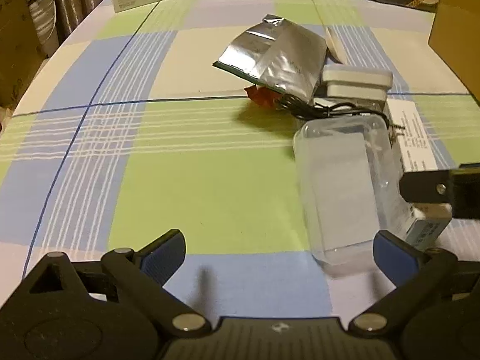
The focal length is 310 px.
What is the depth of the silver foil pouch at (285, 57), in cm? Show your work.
Physical span ~ 8.1 cm
Endpoints: (236, 37), (321, 72)
Span in pixels = sqrt((321 - 236)**2 + (72 - 37)**2) = 92 px
Distance = focal length * physical span / span in pixels = 310 * 8.1 / 92 = 27.3 cm
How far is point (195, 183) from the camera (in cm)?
23.2
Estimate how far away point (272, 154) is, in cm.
25.6
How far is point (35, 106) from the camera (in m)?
0.291
